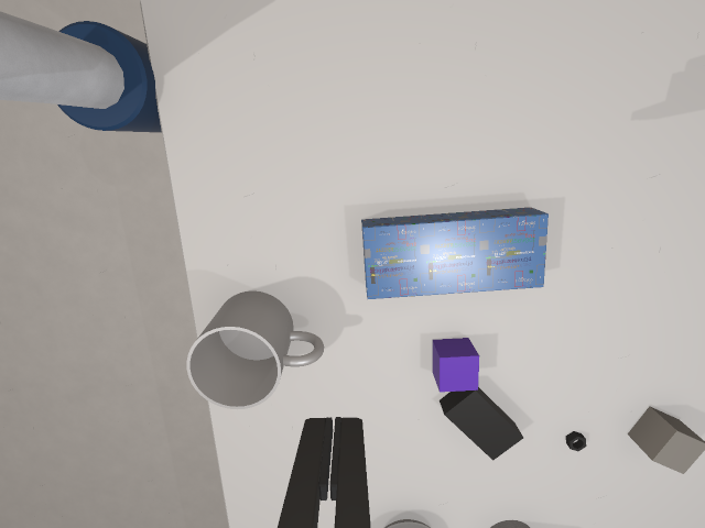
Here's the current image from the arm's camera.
[request] How much distance separates the camera from the mug at pixel column 243, row 356?
a) 56.0 inches
b) 32.0 inches
c) 18.3 inches
d) 98.0 inches
[reply] c) 18.3 inches
[request] What's the front-to-back distance from the spot at column 693, row 223 to the nut at pixel column 576, row 444, relative to the camera?
a) 2.9 inches
b) 1.8 inches
[reply] a) 2.9 inches
[request] Estimate the distance that separates the spot at column 659, row 150 and the nut at pixel column 576, row 444.
a) 6.2 inches
b) 1.3 inches
c) 2.8 inches
d) 13.7 inches
[reply] d) 13.7 inches
[request] Length of the straight line joining the spot at column 693, row 223 and the mug at pixel column 243, row 356?
a) 4.7 inches
b) 9.6 inches
c) 19.6 inches
d) 40.3 inches
[reply] c) 19.6 inches
[request] What is the direct line distance between the block at pixel column 455, row 364 and the box at pixel column 454, row 252?
a) 3.2 inches
b) 4.8 inches
[reply] b) 4.8 inches
[request] Estimate depth: the spot at column 464, row 125.
a) 128.2 inches
b) 63.7 inches
c) 15.7 inches
d) 31.6 inches
[reply] c) 15.7 inches
[request] Find which of the block at pixel column 455, row 364 and the spot at column 518, row 450 lies farther from the camera.
a) the block at pixel column 455, row 364
b) the spot at column 518, row 450
[reply] b) the spot at column 518, row 450
